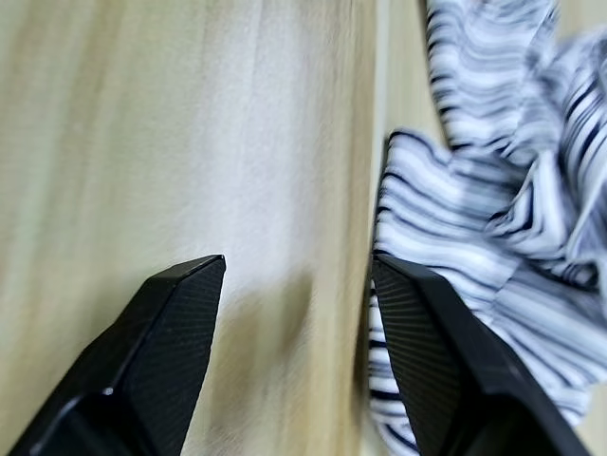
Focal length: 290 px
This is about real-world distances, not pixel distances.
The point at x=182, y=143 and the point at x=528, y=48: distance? 25.2 centimeters
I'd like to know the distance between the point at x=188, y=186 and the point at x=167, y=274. 3.9 centimeters
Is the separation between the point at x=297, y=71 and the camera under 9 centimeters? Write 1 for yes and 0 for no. 0
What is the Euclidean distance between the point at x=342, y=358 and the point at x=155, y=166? 10.5 centimeters
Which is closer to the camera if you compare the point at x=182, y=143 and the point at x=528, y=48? The point at x=182, y=143
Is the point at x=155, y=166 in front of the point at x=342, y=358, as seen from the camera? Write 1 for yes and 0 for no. 1
